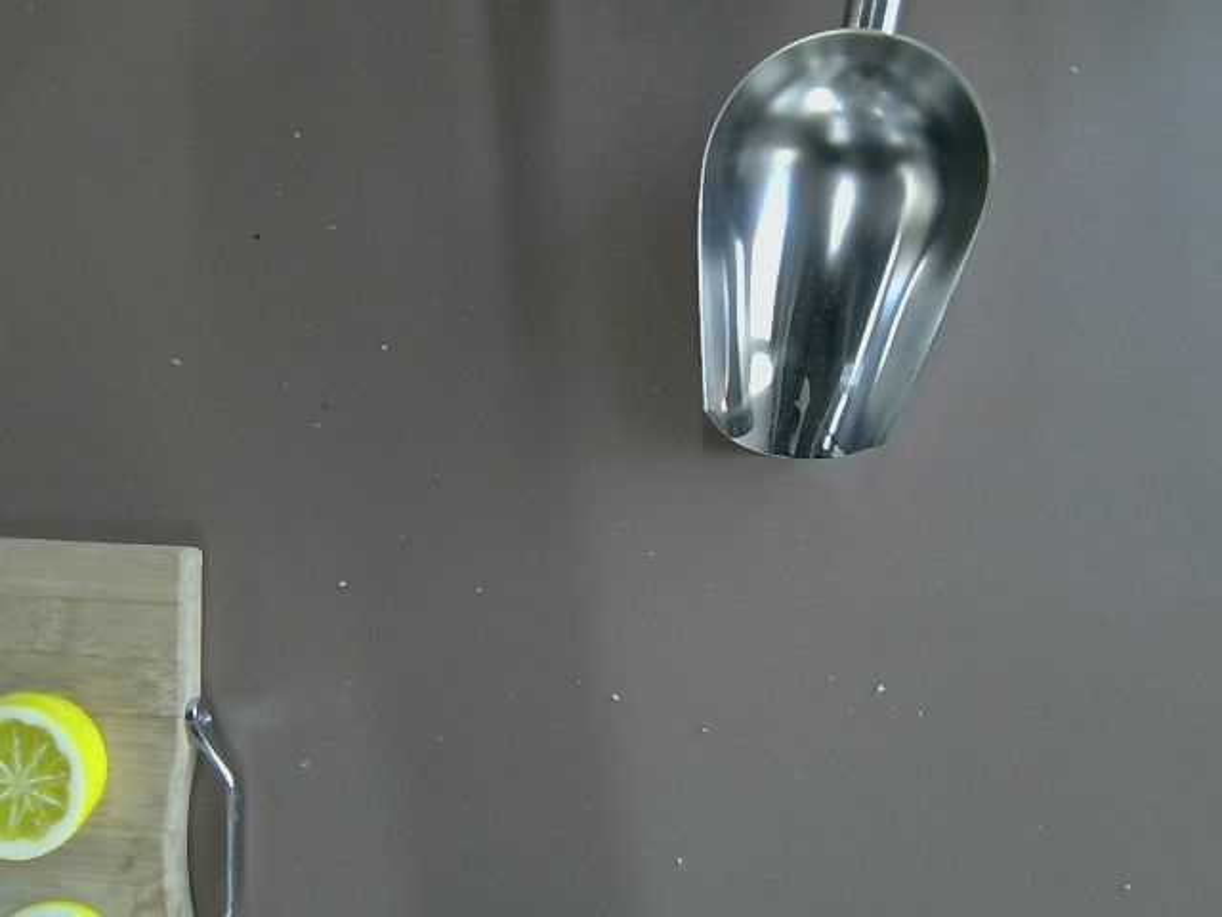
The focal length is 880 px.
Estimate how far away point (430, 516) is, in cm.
35.2
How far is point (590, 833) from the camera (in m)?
0.350
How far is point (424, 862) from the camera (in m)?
0.354
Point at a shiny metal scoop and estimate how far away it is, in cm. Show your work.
Position in the image: (846, 153)
Edges: (702, 195), (965, 261)
Size in the image = √((965 − 702)² + (261 − 195)²) = 271 px
Physical size ≈ 9.4 cm
Distance from the camera = focal length × physical size ÷ size in the image = 880 × 9.4 ÷ 271 = 30.5 cm
